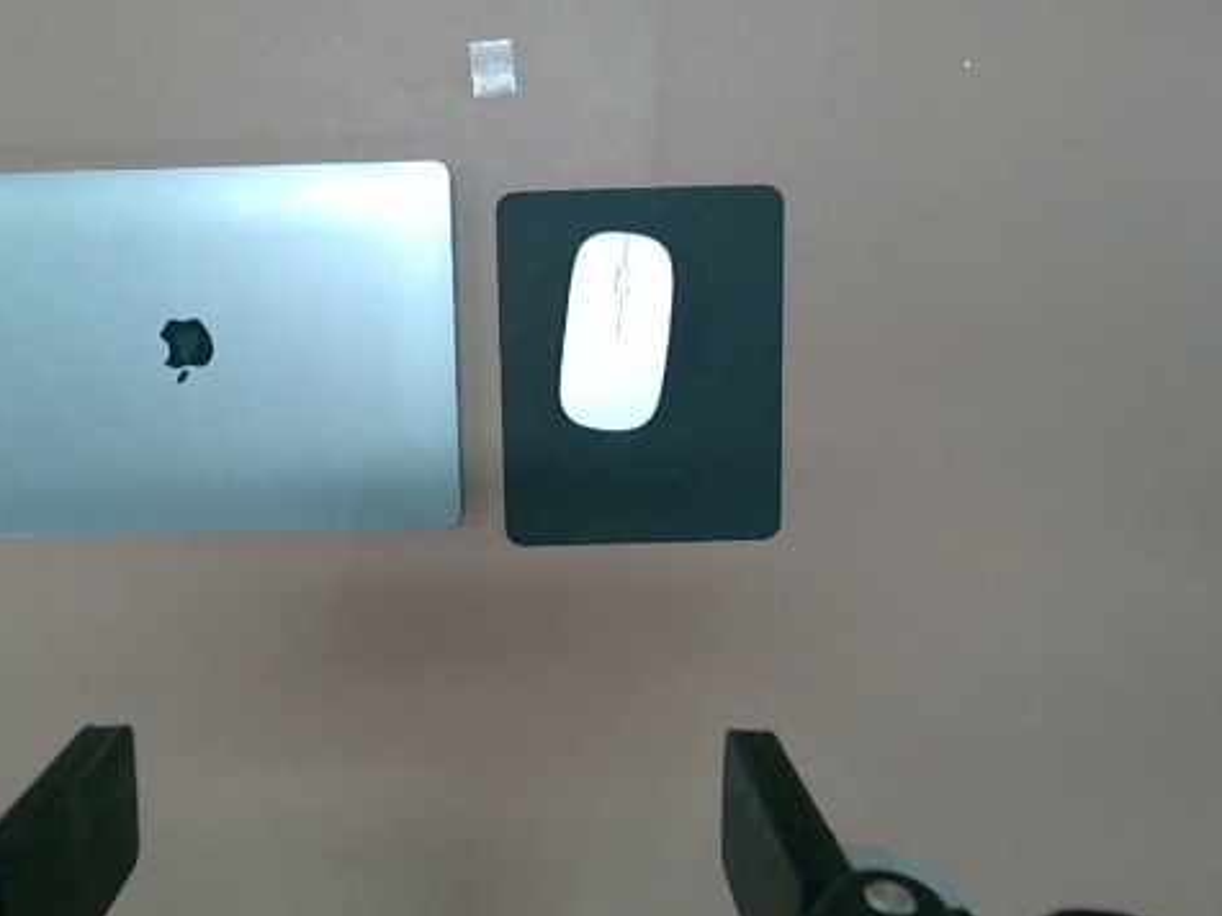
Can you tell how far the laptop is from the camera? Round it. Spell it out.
Fifty-seven centimetres.
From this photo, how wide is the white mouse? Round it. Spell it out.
Six centimetres.
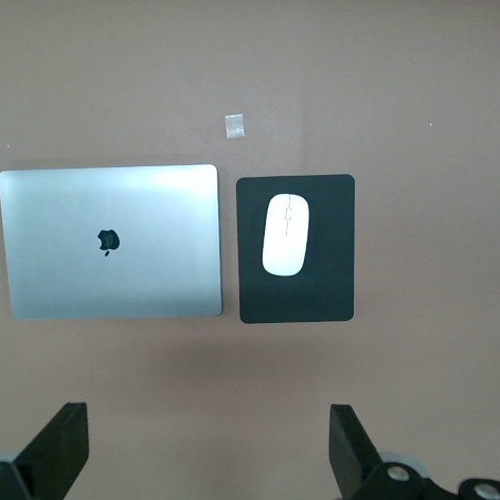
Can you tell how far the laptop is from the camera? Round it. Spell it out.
Fifty-seven centimetres.
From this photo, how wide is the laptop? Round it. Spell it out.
Twenty-one centimetres.
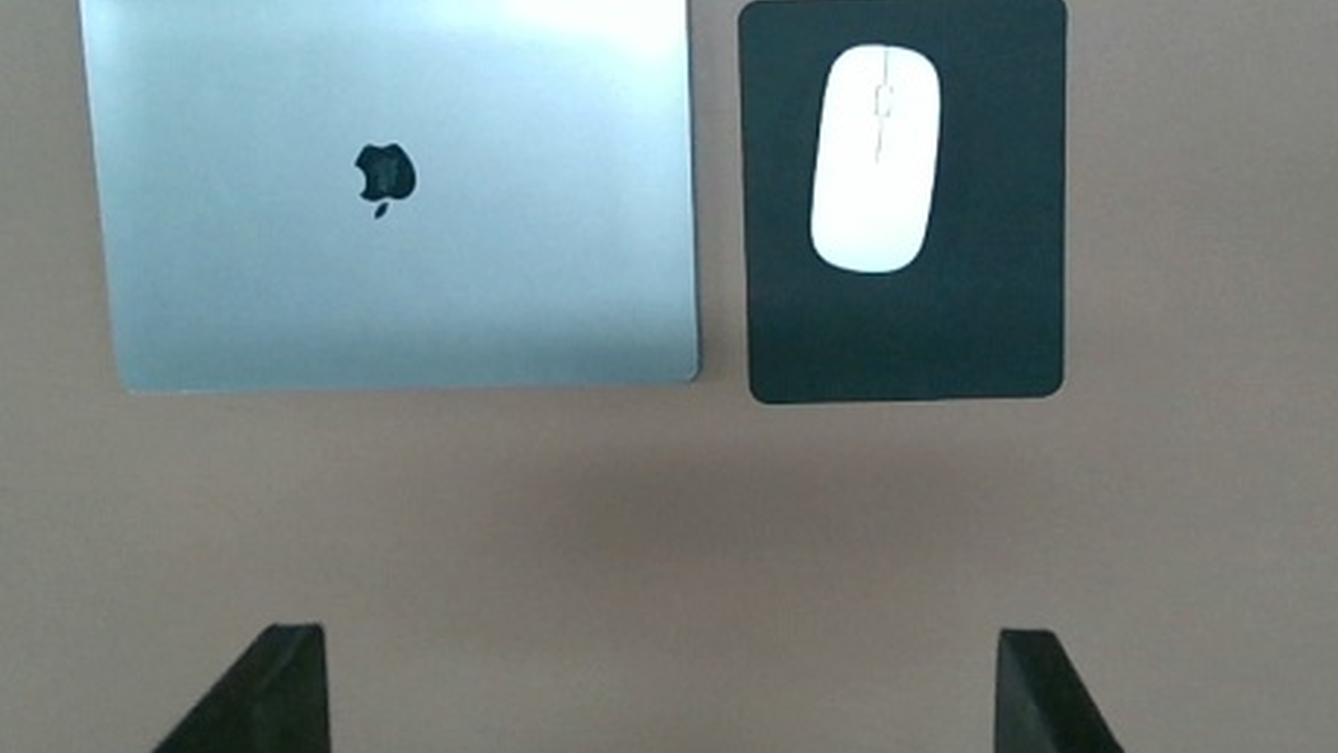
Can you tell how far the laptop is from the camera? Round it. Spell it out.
Fifty-seven centimetres.
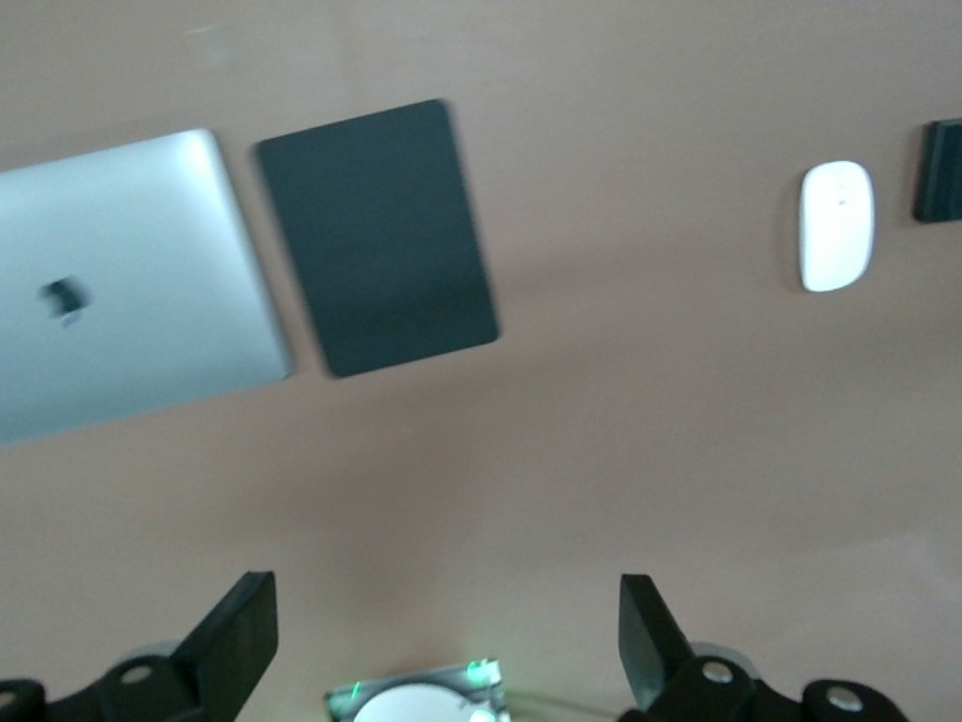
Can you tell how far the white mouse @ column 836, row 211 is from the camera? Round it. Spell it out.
Fifty centimetres.
